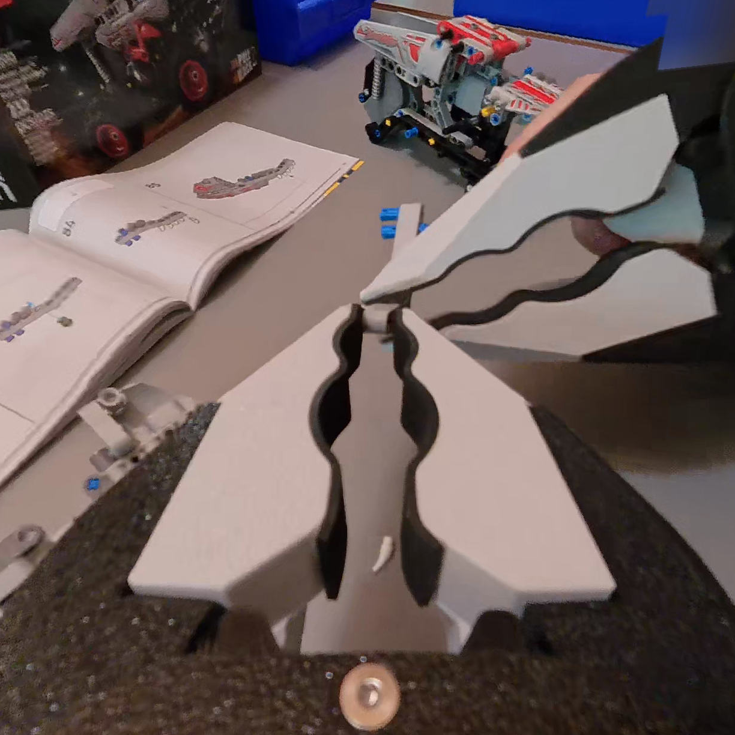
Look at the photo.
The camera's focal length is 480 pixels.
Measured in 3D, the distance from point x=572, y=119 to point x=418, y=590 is 5.0 inches.
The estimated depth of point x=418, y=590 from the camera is 3.0 inches.
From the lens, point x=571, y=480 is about 3.1 inches away.
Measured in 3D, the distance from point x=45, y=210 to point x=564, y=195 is 11.5 inches.
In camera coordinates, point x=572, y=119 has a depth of 5.2 inches.
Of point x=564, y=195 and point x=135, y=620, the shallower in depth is point x=135, y=620.
